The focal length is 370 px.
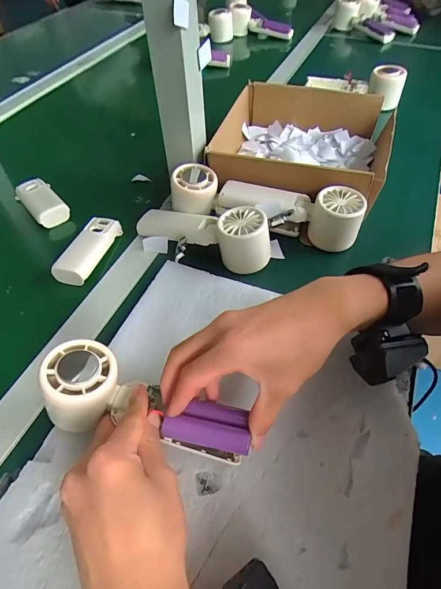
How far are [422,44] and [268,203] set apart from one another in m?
0.76

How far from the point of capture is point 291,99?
0.57m

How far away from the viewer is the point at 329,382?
12.53 inches

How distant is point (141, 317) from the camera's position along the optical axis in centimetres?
37.0

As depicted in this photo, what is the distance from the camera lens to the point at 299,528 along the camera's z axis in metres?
0.26

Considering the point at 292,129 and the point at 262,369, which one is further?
the point at 292,129

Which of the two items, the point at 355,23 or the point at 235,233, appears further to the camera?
the point at 355,23

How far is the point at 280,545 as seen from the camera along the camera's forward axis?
0.826 feet

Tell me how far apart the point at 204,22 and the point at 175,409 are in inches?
36.26

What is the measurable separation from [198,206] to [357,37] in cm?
79.1

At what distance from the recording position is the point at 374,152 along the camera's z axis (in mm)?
522

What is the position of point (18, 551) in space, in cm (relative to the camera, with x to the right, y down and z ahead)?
(-14.0, 17.8, 25.4)

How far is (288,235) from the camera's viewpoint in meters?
0.45

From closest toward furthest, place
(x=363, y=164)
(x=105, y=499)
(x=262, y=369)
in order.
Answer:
(x=105, y=499) < (x=262, y=369) < (x=363, y=164)

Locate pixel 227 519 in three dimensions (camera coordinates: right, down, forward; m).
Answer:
(0.005, 0.163, 0.265)

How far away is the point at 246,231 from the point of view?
382mm

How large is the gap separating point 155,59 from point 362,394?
15.03 inches

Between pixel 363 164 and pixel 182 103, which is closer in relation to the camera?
pixel 182 103

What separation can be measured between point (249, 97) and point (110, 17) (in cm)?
87.4

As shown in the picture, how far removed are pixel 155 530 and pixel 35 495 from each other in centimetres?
12.8

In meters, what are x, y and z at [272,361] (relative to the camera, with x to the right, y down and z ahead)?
(0.035, 0.045, 0.244)

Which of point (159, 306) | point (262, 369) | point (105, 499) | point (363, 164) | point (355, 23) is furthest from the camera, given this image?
point (355, 23)

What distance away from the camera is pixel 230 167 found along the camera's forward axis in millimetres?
443
